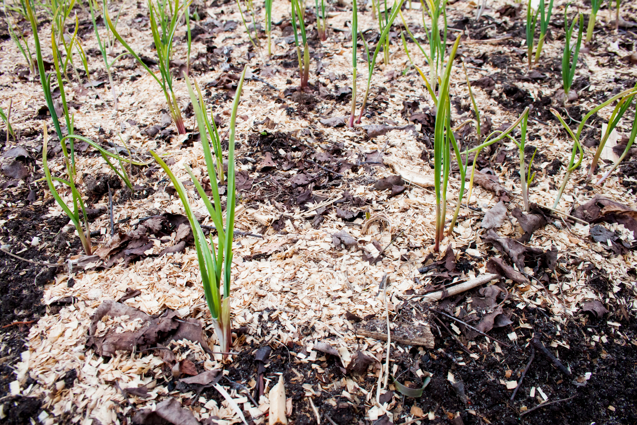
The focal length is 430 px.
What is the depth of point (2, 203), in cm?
53.8
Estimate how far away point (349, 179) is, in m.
0.588
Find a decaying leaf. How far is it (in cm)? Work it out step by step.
Location: (142, 334)
Opposite edges: (89, 329), (201, 331)
Apparent size = sqrt((201 - 89)^2 + (331 - 329)^2) = 112 px
True size: about 10.4 cm
Distance from the camera = focal length * true size / apparent size = 430 * 10.4 / 112 = 39.9 cm
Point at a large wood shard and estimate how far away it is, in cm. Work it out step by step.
Location: (461, 287)
Opposite edges: (423, 299), (499, 274)
Apparent size = sqrt((499 - 423)^2 + (299 - 274)^2) = 80 px
True size: about 8.2 cm
Distance from the camera = focal length * true size / apparent size = 430 * 8.2 / 80 = 44.1 cm
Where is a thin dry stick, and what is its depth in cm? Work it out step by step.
Location: (388, 346)
Opposite edges: (381, 404), (386, 273)
Apparent size = sqrt((386 - 381)^2 + (404 - 273)^2) = 131 px
True size: about 11.6 cm
Distance from the camera = focal length * true size / apparent size = 430 * 11.6 / 131 = 38.1 cm
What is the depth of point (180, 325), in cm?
40.9
